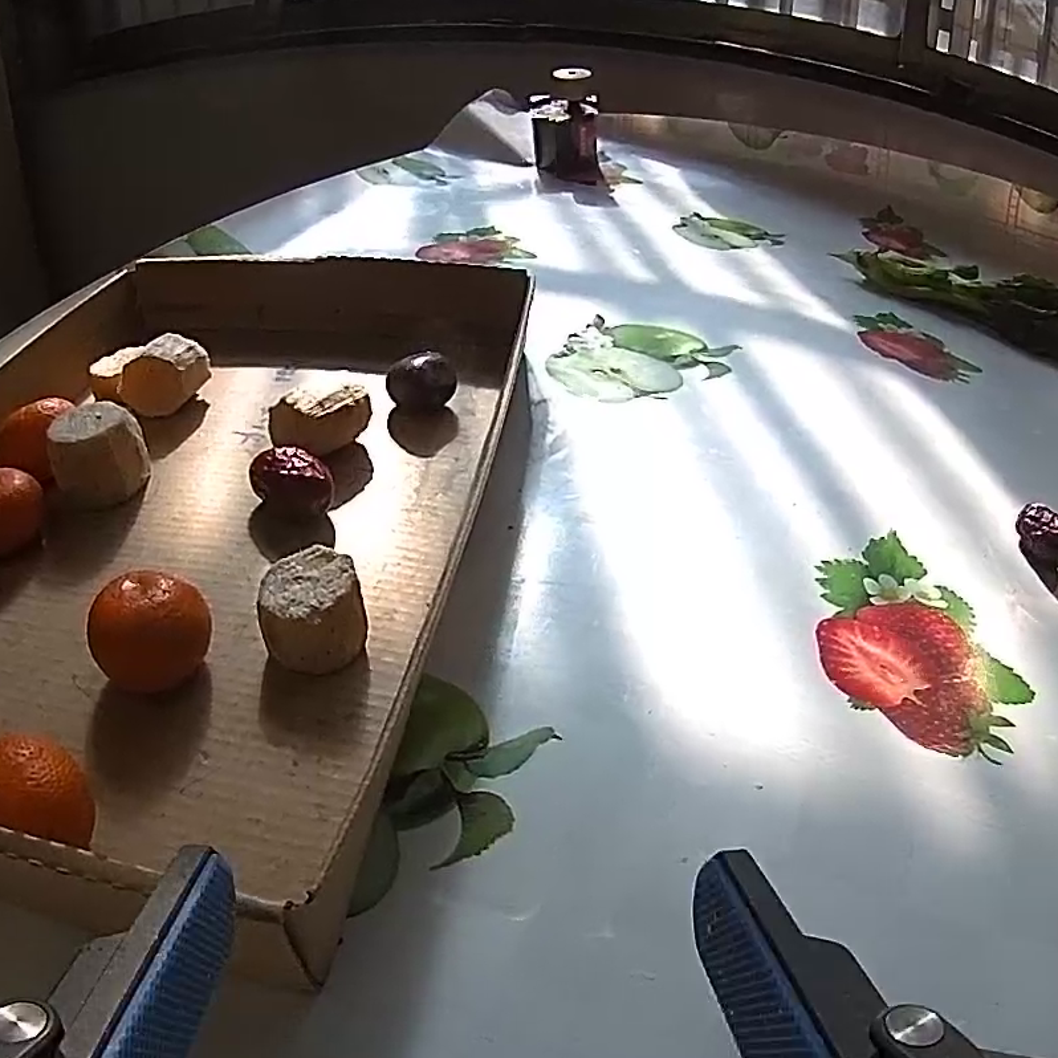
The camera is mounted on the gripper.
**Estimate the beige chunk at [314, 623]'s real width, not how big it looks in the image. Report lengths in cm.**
About 2.7 cm, judging by the image.

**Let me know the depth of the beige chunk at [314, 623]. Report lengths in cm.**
That's 19.8 cm.

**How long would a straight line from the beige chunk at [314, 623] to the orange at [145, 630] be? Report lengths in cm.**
Around 4.3 cm, point to point.

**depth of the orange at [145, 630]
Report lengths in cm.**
Somewhere near 19.0 cm.

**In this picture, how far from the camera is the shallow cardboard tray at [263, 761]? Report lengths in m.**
It's 0.192 m away.

